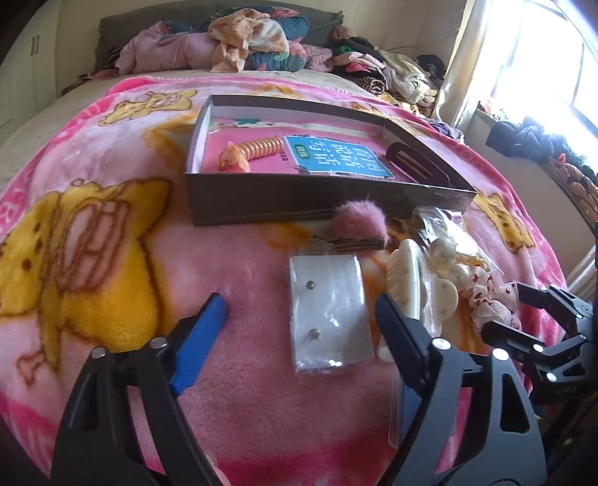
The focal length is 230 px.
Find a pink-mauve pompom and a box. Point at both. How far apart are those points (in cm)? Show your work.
Pink-mauve pompom: pixel (358, 220), depth ≈ 13.3 cm
Box: pixel (283, 193), depth ≈ 14.4 cm
Gap across the image ≈ 4.8 cm
Depth gap = 14.4 - 13.3 = 1.1 cm
Distance = √(gap across the image² + depth gap²) = √(4.8² + 1.1²) = 4.9 cm
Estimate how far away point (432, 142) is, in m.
0.476
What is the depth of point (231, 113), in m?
0.286
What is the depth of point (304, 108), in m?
0.315
